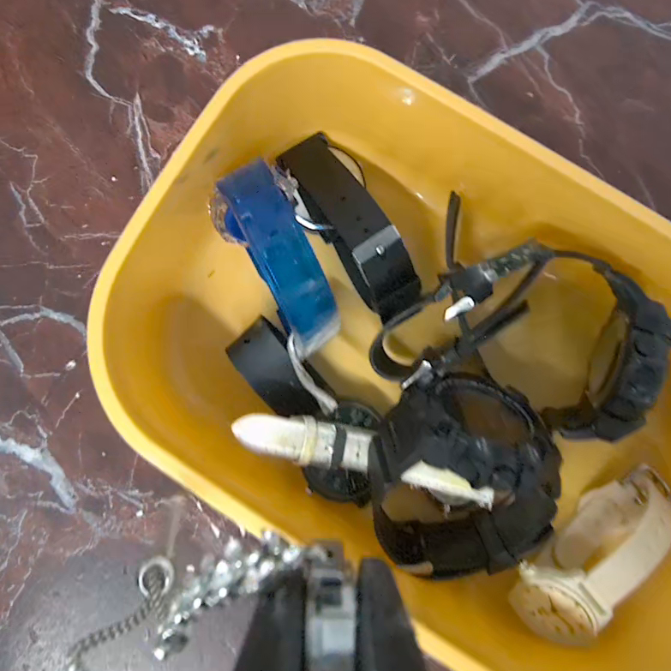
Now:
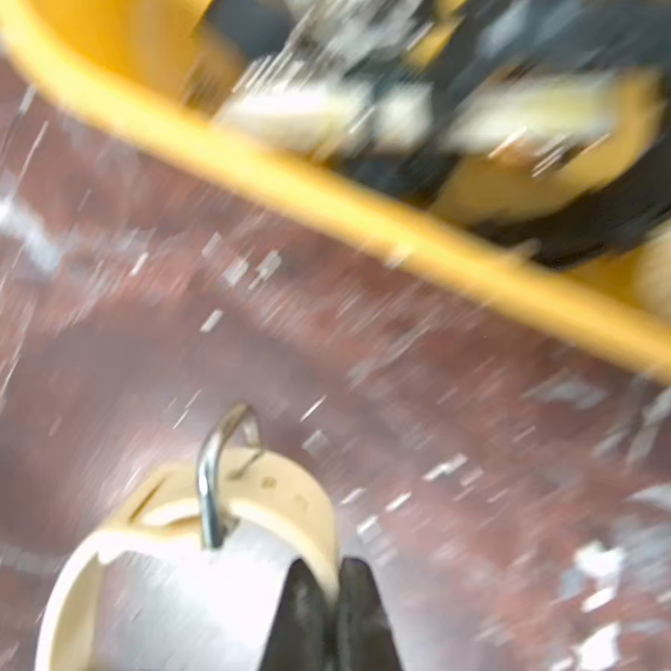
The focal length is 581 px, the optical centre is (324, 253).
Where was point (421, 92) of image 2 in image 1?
[369, 438]
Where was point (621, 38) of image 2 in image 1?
[500, 465]
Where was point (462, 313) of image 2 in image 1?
hidden
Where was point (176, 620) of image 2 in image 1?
out of view
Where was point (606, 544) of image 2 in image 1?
out of view
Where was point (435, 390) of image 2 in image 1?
hidden
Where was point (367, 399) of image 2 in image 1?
hidden
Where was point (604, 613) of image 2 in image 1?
out of view
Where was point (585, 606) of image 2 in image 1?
out of view
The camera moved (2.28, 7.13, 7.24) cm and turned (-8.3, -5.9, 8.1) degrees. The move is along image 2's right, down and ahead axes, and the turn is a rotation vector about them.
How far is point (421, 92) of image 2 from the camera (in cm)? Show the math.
Same point in image 1: (369, 438)
Lens distortion: small, but non-square pixels can throw off triangulation
Estimated depth ≈ 16.7 cm
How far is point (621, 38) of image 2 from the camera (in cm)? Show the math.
Same point in image 1: (500, 465)
Lens distortion: small, but non-square pixels can throw off triangulation
Estimated depth ≈ 12.5 cm
